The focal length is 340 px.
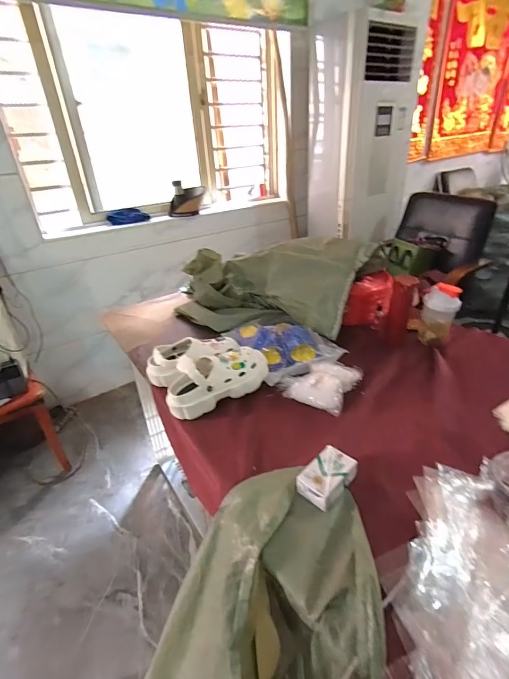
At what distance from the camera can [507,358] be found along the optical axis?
937mm

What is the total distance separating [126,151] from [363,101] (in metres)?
1.092

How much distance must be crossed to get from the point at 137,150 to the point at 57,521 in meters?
1.599

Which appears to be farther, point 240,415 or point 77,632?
point 77,632

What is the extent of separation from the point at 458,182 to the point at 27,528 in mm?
3014

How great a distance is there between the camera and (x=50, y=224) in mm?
1555

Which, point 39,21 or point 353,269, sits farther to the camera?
point 39,21

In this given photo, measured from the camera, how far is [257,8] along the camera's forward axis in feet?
4.881

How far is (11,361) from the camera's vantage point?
4.057 feet

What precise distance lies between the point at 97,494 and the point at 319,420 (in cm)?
102.5

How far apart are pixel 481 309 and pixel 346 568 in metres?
1.826

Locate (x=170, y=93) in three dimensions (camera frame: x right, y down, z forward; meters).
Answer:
(-0.382, -1.121, 1.569)

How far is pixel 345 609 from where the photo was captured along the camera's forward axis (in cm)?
48.4

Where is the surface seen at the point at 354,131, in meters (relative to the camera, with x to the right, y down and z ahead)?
(0.460, -0.958, 1.584)

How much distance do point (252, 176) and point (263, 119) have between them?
28.9cm

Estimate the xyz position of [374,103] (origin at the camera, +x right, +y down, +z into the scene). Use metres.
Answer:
(0.540, -1.063, 1.546)

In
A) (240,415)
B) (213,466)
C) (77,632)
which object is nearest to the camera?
(213,466)

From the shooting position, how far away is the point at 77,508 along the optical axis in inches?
50.16

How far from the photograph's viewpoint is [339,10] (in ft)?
5.561

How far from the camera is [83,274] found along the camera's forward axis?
64.53 inches

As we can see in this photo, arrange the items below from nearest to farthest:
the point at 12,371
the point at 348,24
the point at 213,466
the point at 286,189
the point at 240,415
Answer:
the point at 213,466, the point at 240,415, the point at 12,371, the point at 348,24, the point at 286,189

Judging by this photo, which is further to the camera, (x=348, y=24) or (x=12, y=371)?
(x=348, y=24)

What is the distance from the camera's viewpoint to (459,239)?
5.215ft
